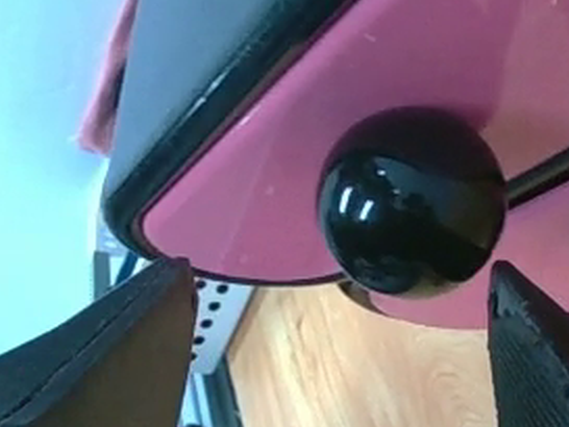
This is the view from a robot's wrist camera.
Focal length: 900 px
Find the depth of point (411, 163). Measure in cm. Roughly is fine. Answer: 13
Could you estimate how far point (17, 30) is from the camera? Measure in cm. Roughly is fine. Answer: 68
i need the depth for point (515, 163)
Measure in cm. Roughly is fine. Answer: 15
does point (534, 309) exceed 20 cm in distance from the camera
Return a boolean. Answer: False
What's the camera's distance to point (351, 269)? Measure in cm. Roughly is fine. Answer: 14
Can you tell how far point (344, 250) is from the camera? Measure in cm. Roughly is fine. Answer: 14
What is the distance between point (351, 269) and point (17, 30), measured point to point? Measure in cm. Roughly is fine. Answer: 60
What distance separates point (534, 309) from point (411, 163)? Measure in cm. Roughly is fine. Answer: 3
